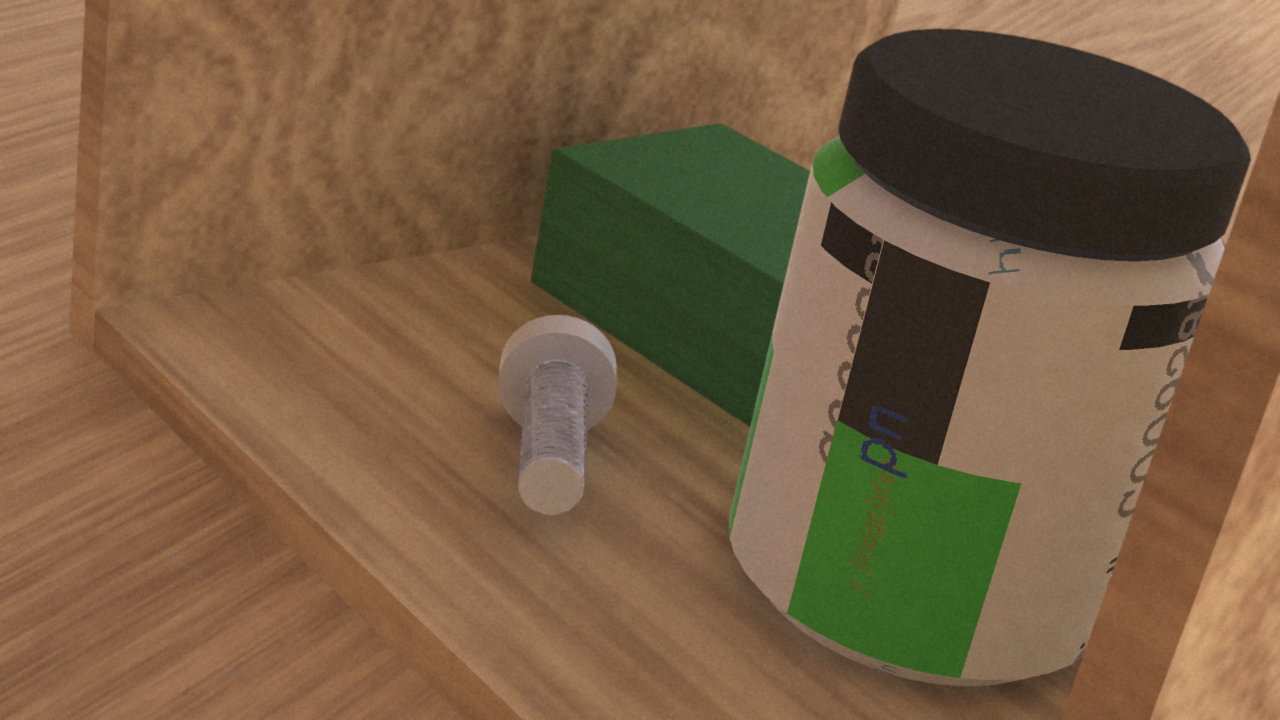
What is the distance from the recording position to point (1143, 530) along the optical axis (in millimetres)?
200

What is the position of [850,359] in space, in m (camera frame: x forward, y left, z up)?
(0.302, -0.033, 0.000)

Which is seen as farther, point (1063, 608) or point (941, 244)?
point (1063, 608)

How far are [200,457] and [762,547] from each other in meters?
0.111

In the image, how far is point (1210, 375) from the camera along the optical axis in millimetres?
191

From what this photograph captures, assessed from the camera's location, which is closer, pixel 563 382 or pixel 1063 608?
pixel 1063 608

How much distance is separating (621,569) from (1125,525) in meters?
0.087

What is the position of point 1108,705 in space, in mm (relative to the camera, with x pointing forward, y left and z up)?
(207, -51, -37)

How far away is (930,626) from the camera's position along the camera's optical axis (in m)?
0.311

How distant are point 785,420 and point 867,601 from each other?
1.28 inches

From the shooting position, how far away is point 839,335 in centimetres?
30.3

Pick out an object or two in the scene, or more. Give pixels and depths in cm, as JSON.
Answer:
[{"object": "jar", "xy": [978, 350], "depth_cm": 28.9}]

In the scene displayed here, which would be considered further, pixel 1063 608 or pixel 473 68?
pixel 473 68

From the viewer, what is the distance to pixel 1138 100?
311 millimetres

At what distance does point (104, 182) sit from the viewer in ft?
1.231

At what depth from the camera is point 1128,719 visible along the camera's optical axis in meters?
0.206

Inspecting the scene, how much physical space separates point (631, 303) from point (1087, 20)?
422 millimetres

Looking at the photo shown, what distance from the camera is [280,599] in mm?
328
